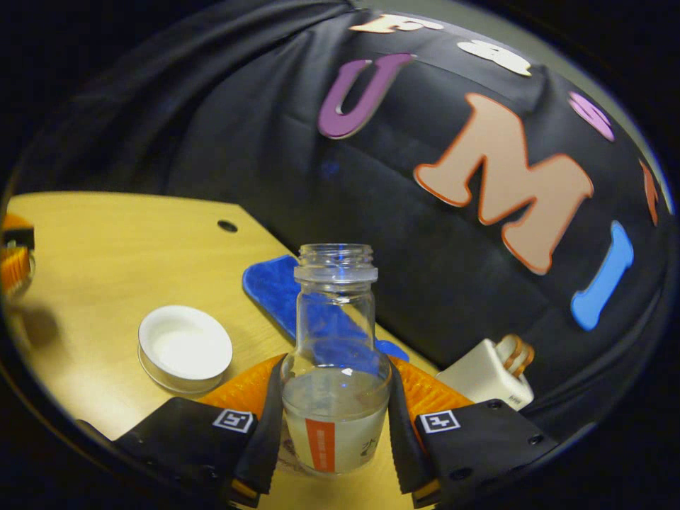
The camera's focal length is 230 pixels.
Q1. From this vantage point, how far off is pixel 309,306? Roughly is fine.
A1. 10 cm

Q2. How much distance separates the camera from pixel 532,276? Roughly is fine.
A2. 35 cm

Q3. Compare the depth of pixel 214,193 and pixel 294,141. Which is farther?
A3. pixel 214,193

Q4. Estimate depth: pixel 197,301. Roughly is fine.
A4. 29 cm

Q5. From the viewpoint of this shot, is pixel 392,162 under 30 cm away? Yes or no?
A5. no

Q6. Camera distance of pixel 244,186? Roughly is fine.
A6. 69 cm

